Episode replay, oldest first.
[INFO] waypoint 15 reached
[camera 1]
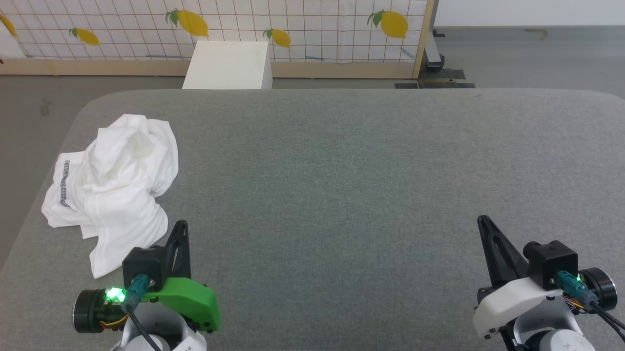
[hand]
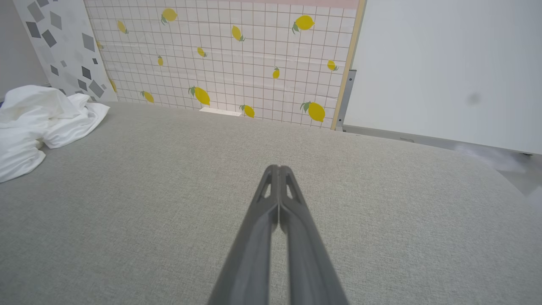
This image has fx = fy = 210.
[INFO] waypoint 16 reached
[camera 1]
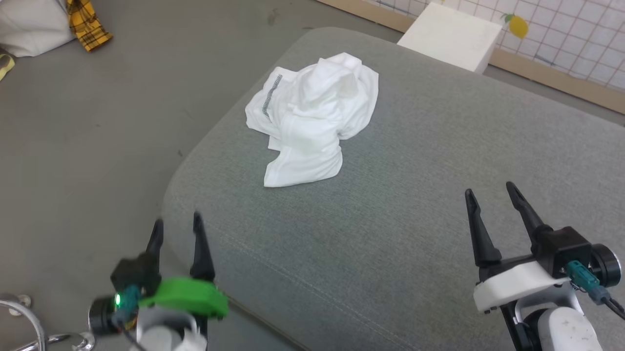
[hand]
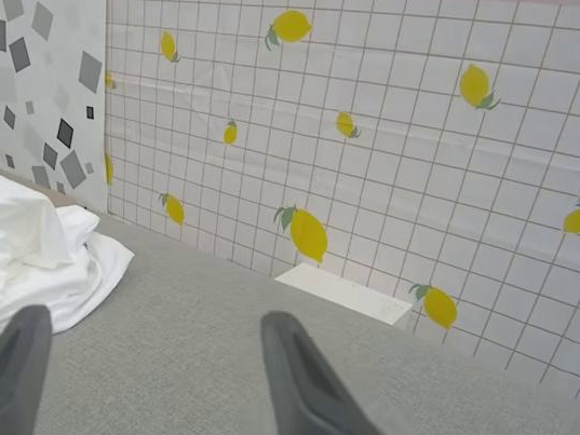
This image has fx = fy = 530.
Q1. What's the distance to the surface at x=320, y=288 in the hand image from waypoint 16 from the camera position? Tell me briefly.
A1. I'd say 1003 millimetres.

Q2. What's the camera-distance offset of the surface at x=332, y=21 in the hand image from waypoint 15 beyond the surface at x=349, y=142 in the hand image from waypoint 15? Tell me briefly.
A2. Looks like 328 millimetres.

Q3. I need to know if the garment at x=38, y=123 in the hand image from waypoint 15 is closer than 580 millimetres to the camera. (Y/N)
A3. Y.

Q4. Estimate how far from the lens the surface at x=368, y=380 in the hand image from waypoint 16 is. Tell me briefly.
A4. About 389 millimetres.

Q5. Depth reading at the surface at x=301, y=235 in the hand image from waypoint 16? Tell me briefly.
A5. Depth: 1072 millimetres.

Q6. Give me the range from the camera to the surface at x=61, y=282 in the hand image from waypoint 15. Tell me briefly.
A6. Roughly 210 millimetres from the viewpoint.

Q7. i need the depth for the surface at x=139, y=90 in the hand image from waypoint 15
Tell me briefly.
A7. Approximately 1148 millimetres.

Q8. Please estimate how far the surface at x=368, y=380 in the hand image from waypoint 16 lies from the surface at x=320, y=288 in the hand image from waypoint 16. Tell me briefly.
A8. I get 614 millimetres.

